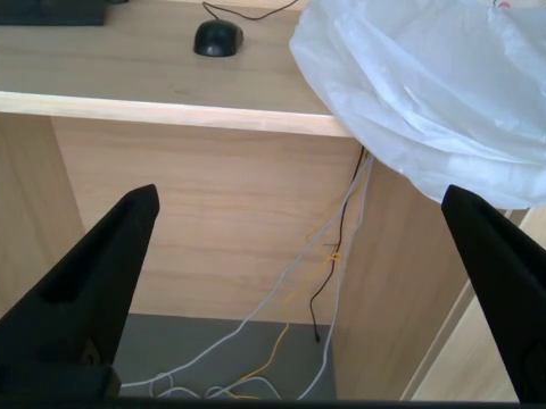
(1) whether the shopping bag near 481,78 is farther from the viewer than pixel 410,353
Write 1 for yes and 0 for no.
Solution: 0
